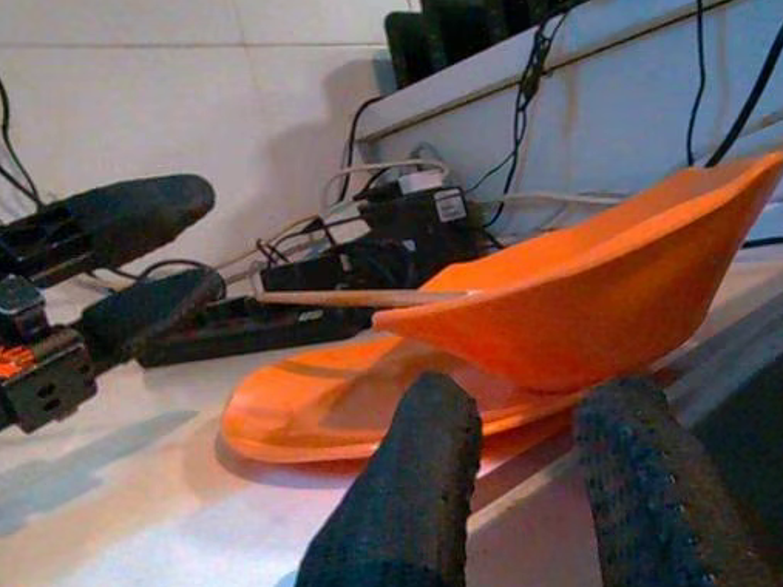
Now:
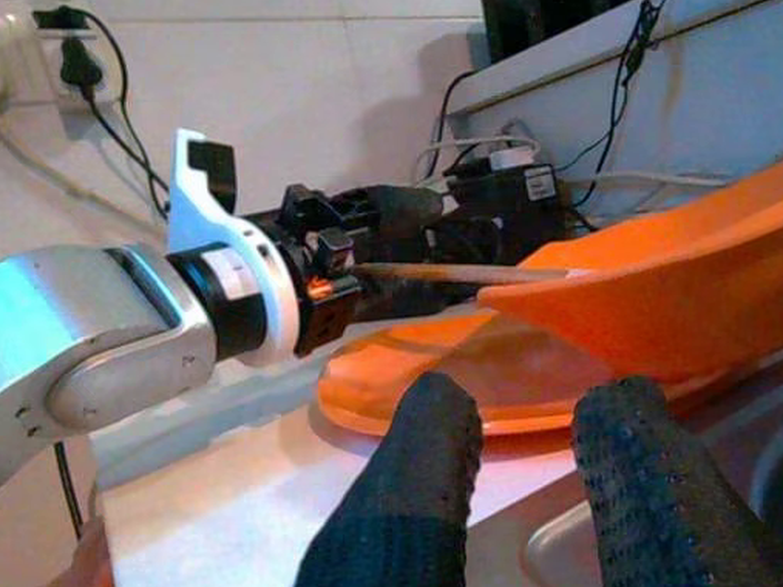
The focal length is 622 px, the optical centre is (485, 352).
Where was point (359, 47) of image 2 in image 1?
[261, 73]
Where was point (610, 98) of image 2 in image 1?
[512, 122]
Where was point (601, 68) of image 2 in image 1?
[503, 94]
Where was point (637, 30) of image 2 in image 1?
[532, 59]
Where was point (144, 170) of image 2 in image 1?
[32, 200]
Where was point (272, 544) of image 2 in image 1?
[176, 580]
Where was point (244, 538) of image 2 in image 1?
[147, 577]
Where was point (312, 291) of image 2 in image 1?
moved
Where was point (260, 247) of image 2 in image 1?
moved
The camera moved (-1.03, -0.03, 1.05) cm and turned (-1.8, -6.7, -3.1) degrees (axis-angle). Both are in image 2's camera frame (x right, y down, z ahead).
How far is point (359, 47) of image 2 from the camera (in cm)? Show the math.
Same point in image 1: (261, 73)
Lens distortion: small
Corrected for the turn = (261, 73) rotated by (1.8, 6.7, 3.1) degrees = (353, 49)
Shift in x = 353 − 359 = -6 px, too small to triangulate
Depth ≈ 84.1 cm
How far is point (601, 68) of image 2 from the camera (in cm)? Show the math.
Same point in image 1: (503, 94)
Lens distortion: small
Corrected for the turn = (503, 94) rotated by (1.8, 6.7, 3.1) degrees = (592, 71)
Shift in x = 592 − 601 = -9 px, too small to triangulate
Depth ≈ 67.3 cm
